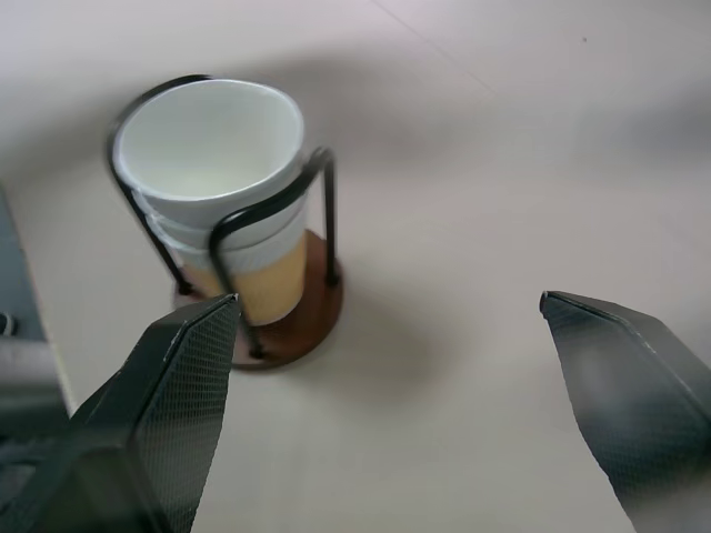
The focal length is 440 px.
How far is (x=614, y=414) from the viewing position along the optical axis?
75mm

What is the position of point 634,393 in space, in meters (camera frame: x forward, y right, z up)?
(0.070, 0.046, -0.020)

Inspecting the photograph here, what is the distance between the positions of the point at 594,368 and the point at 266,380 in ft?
0.645

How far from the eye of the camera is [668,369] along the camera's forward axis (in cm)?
6.4

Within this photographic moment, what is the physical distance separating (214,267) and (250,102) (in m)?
0.070

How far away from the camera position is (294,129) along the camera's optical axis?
0.173m

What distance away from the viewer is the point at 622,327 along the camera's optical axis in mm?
74

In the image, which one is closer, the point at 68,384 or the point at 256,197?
the point at 256,197

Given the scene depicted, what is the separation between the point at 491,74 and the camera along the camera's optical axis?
16.54 inches

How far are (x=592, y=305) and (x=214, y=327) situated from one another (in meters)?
0.074

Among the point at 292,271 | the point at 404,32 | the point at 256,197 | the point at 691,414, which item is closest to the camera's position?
the point at 691,414

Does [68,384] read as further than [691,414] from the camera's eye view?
Yes

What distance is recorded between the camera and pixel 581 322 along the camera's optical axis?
0.283ft

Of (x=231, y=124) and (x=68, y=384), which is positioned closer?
(x=231, y=124)

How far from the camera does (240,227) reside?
0.541 feet

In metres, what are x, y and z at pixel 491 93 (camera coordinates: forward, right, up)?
(0.403, 0.131, 0.160)

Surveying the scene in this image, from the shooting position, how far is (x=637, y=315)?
77 millimetres

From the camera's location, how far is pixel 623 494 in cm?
7.3

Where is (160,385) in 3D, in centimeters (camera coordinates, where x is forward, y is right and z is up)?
(6.3, -2.7, -1.7)

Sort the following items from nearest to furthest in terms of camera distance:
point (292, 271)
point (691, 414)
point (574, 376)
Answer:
point (691, 414) < point (574, 376) < point (292, 271)

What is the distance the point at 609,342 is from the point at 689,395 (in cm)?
1.7

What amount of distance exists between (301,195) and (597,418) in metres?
0.132
